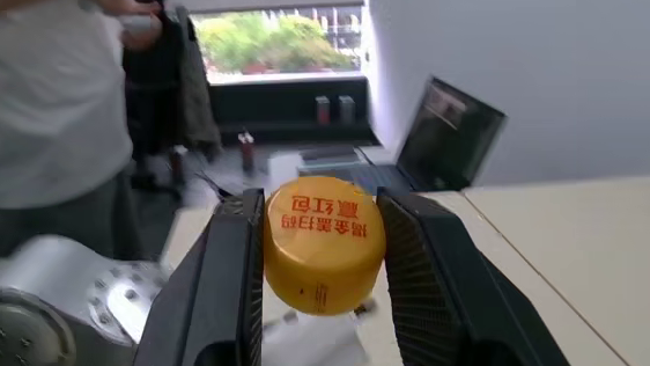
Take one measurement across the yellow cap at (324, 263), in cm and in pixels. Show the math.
Actual span ≈ 2.8 cm
Edge pixels: (324, 177), (324, 314)
Span in pixels = 314 - 177 = 137 px
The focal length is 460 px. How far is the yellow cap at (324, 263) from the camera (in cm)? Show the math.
Distance from the camera = focal length · actual span / span in pixels = 460 · 2.8 / 137 = 9.4 cm
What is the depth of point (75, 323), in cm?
20.4
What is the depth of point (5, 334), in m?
0.21
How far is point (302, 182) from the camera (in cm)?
10.0
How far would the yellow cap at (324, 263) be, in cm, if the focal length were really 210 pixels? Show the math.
Distance from the camera = focal length · actual span / span in pixels = 210 · 2.8 / 137 = 4.3 cm
